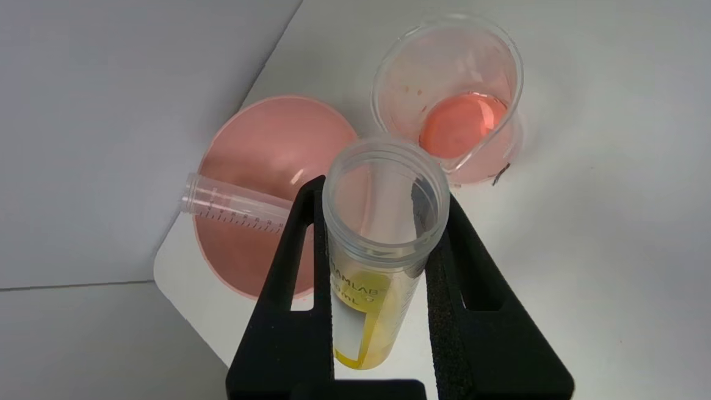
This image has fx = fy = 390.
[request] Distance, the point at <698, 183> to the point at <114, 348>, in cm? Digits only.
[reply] 56.2
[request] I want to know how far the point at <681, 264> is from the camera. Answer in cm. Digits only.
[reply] 25.2
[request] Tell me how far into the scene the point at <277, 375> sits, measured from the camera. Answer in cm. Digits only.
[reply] 6.6
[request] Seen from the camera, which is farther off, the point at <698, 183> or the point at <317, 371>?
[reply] point at <698, 183>
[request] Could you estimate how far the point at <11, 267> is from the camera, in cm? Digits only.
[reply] 29.9
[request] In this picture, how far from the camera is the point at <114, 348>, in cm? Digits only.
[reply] 44.3
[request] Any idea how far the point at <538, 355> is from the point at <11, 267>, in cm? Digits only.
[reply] 38.5
